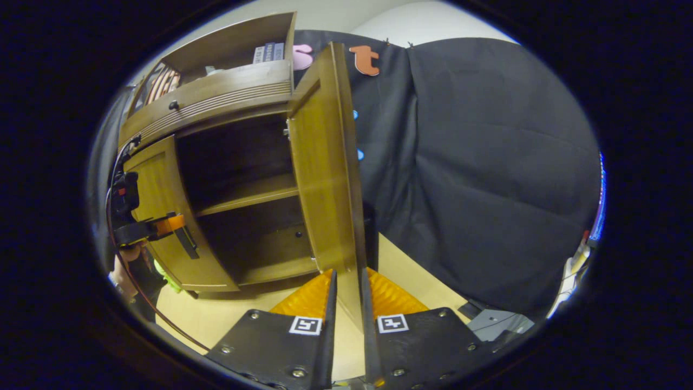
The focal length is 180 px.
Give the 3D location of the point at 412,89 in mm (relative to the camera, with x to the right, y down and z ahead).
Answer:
(386, -742, 780)

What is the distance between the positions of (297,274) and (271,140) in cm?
55.8

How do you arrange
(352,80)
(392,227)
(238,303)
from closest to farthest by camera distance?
(238,303) → (352,80) → (392,227)

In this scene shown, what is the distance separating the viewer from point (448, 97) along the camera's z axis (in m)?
0.598

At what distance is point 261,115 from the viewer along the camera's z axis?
0.323 m

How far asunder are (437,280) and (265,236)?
731mm

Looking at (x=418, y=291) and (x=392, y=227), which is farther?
(x=392, y=227)

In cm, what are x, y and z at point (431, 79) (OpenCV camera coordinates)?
(44.7, -71.7, 62.4)

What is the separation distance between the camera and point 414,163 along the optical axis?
0.990 metres

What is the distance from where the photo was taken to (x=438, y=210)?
0.925m

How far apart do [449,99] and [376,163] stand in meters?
0.567

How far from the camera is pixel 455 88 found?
53.3 cm

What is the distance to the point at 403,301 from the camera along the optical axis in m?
0.083

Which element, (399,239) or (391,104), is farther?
(399,239)

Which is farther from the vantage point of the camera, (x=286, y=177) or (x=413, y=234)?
(x=413, y=234)

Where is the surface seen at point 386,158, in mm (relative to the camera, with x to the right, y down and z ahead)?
(219, -253, 920)

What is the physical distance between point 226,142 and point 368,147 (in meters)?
0.705

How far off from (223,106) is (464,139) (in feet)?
2.943

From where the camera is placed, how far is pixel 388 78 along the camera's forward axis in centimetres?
76.3

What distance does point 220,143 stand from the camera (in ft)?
1.662

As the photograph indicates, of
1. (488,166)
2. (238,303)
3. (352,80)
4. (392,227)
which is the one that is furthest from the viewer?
(392,227)

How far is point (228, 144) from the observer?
1.718ft

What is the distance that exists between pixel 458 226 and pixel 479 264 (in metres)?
0.300
